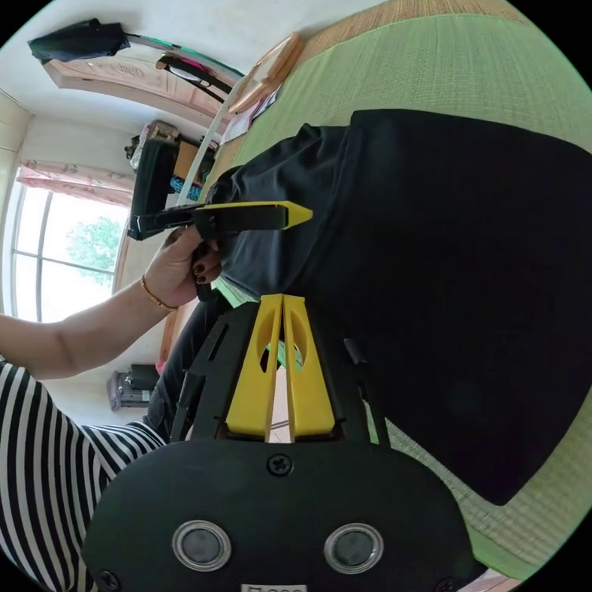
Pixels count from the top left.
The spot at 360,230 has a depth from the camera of 22.8 cm.
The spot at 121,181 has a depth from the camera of 204.4 cm.
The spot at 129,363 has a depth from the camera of 306.1 cm.
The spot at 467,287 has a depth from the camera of 14.2 cm.
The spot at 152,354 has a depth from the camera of 329.2 cm.
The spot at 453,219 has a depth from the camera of 15.7 cm.
